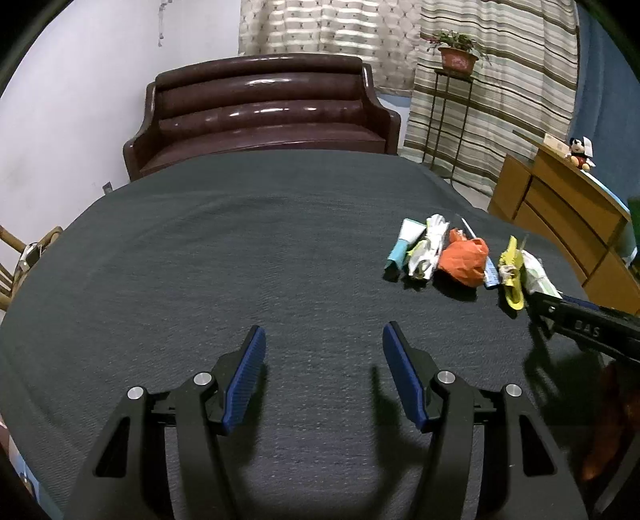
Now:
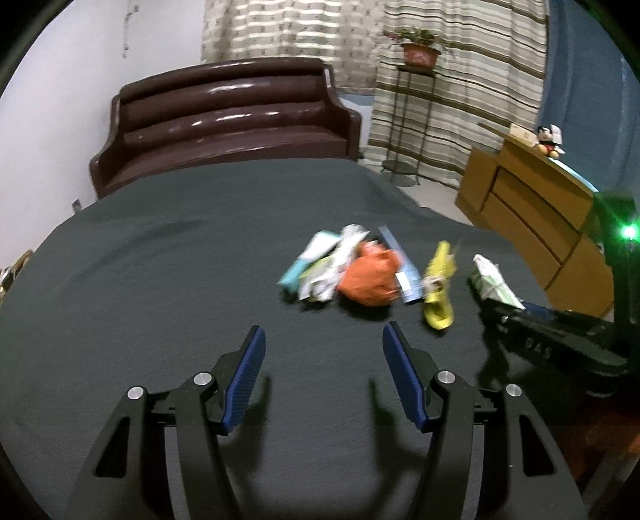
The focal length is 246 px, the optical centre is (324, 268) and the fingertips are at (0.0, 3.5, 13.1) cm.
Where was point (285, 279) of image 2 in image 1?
[391, 257]
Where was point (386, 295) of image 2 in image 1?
[481, 276]
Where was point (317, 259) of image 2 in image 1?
[414, 242]
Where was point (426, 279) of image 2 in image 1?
[501, 267]
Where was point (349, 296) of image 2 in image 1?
[451, 275]
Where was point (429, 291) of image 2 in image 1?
[505, 277]
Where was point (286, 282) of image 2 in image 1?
[394, 259]
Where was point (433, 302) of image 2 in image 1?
[510, 287]
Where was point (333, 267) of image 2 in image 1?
[430, 249]
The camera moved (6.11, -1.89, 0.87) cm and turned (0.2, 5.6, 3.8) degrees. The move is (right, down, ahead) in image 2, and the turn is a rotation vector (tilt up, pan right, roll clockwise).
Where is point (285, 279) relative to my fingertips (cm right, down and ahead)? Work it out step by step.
Same point in image 1: (391, 257)
Lens distortion: small
Corrected for the turn = (391, 257) rotated by (-0.2, -5.6, -3.8) degrees = (365, 255)
Shift in x = 365 - 285 = 80 px
Pixels from centre = 365 - 324 = 41 px
Depth = (focal length * move right - pixels from centre * move ahead) / shift = (246 * 6.11 - 41 * 0.87) / 80 = (1503.06 - 35.67) / 80 = 1467.39 / 80 = 18.3 cm
Right of the camera = (x - centre x) * depth / focal length = (285 - 324) * 18.3 / 246 = -2.9 cm
Down from the camera = (y - centre y) * depth / focal length = (279 - 268) * 18.3 / 246 = 0.8 cm
Offset = (right, down, depth) - fingertips = (-2.9, 0.8, 18.3) - (0.0, 3.5, 13.1) = (-2.9, -2.7, 5.2) cm
Between the fingers? no
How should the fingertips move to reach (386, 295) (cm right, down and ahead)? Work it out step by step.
Same point in image 1: (481, 276)
Lens distortion: too large to triangulate
Depth by eye: about 16.5 cm
Right of the camera: about 4.3 cm
Down from the camera: about 1.9 cm
Offset = (right, down, depth) - fingertips = (4.3, 1.9, 16.5) - (0.0, 3.5, 13.1) = (4.3, -1.6, 3.4) cm
Between the fingers? no
